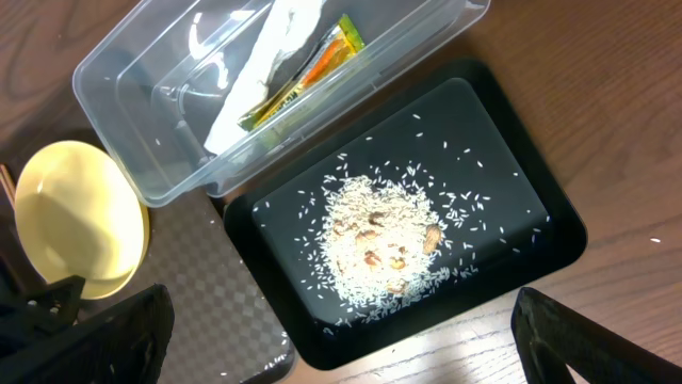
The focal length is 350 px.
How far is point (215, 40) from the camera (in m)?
0.334
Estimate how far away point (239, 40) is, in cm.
33.6
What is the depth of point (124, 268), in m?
0.414
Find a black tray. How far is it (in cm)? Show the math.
Position in the image: (453, 108)
Opposite edges: (272, 307), (534, 148)
Size in the image = √((534 − 272)² + (307 − 148)²) = 306 px
Physical size ≈ 28.3 cm
Distance = focal length × physical size / size in the image = 350 × 28.3 / 306 = 32.4 cm
